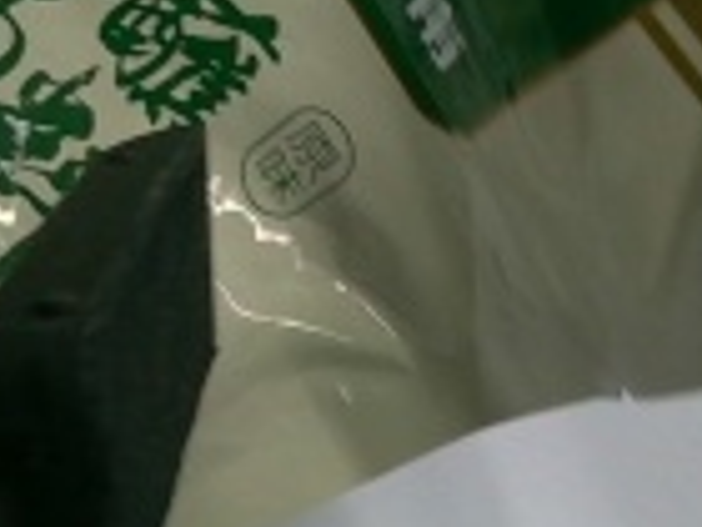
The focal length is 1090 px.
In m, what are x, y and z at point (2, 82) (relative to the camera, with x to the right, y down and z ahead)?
(-0.043, -0.022, 0.134)

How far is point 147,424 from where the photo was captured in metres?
0.080

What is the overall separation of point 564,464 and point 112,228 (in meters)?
0.130

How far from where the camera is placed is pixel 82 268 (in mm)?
75

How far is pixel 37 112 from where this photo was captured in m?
0.132

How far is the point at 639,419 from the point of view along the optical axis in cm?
19.5

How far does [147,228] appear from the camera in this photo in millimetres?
81

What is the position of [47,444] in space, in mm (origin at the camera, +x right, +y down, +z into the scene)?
(-19, 11, 72)

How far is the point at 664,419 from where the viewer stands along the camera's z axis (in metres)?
0.195

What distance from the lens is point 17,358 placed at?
0.070 m

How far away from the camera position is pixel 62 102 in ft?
0.431

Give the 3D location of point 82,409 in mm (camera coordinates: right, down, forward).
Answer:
(-17, 9, 70)

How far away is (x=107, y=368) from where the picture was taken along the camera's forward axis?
0.072 m
